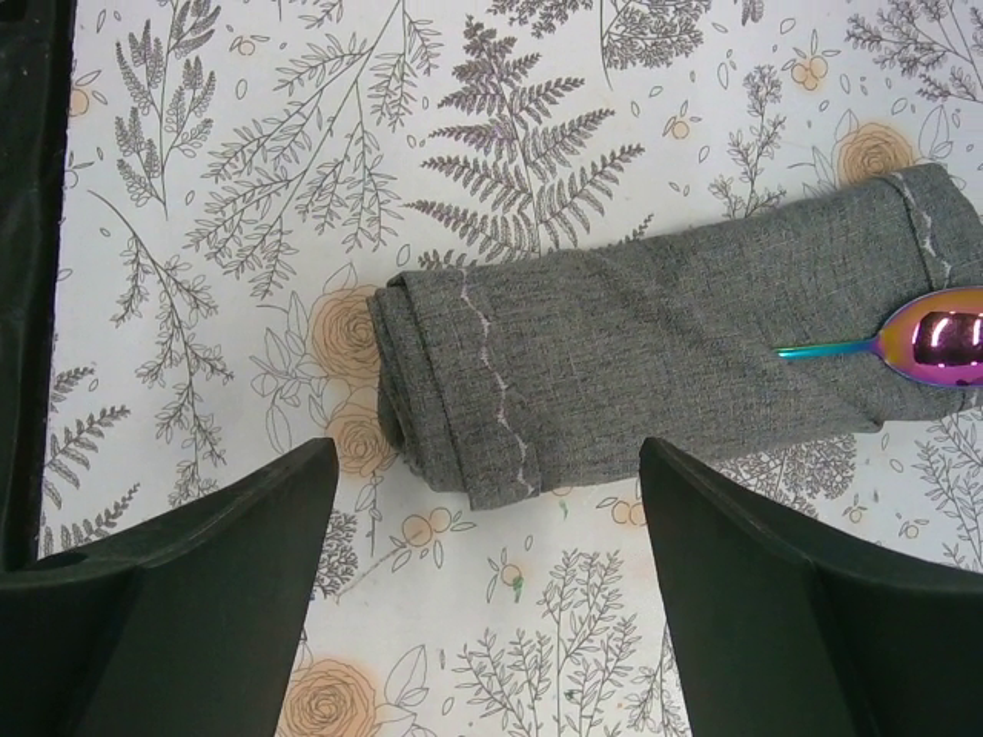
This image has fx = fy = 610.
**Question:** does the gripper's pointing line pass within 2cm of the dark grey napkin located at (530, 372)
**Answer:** nope

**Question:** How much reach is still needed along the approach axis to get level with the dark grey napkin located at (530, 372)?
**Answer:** 6cm

